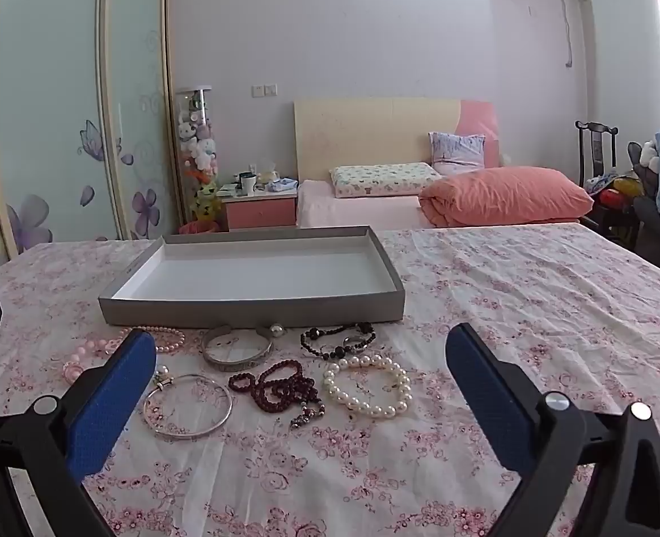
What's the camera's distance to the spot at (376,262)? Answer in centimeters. about 46 centimeters
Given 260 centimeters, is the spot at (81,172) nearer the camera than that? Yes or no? yes
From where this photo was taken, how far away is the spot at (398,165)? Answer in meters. about 2.21 meters
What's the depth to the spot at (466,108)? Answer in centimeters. about 219 centimeters
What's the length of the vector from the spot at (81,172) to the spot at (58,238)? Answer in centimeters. about 34 centimeters
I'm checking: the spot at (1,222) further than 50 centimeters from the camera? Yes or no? yes
